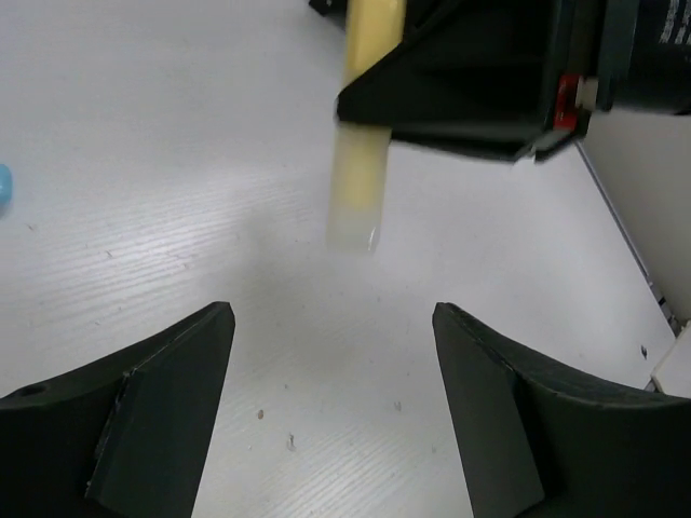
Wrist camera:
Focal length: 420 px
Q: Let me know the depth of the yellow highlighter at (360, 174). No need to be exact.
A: 179 mm
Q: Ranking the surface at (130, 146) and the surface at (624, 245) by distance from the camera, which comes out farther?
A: The surface at (624, 245)
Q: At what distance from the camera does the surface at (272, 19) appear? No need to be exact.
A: 379 mm
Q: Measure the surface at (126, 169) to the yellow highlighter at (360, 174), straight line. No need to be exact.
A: 179 mm
